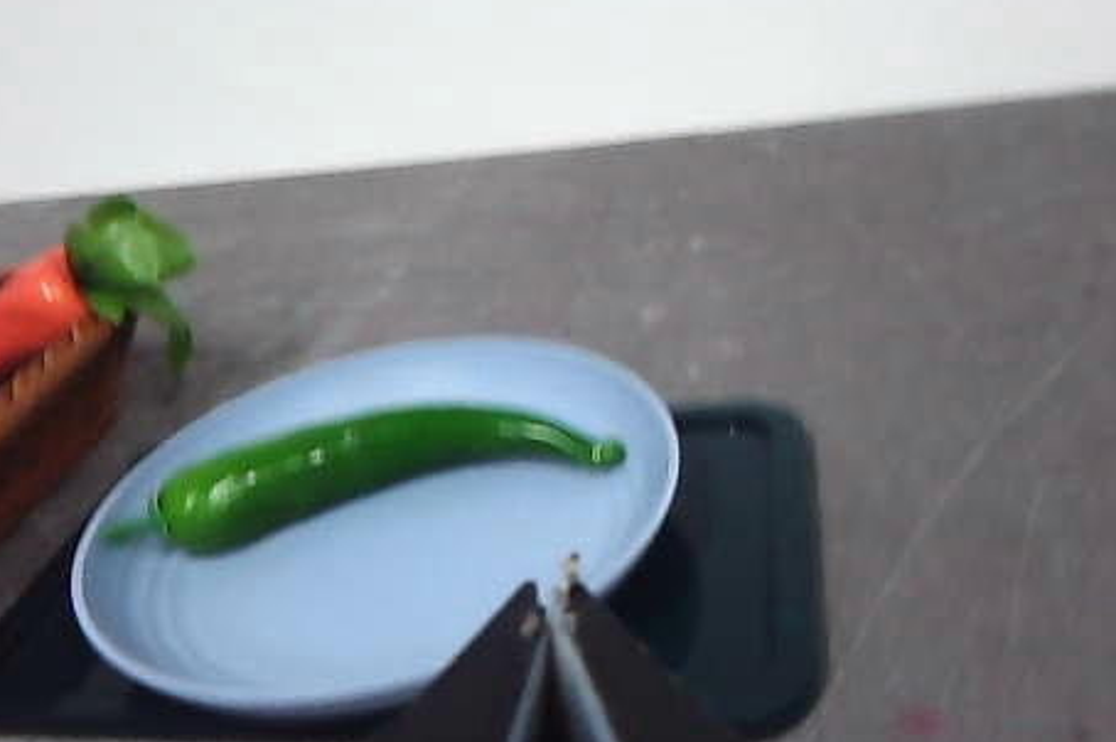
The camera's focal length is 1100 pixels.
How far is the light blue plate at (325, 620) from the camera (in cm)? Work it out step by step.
Real size ≈ 19.5 cm
Opposite edges: (109, 662), (637, 379)
Size in pixels = √((637 - 109)² + (662 - 379)²) = 599 px
Distance from the camera = focal length · real size / size in pixels = 1100 · 19.5 / 599 = 35.8 cm
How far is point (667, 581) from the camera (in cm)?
34.7
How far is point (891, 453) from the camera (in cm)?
39.1
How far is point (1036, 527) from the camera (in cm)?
34.5
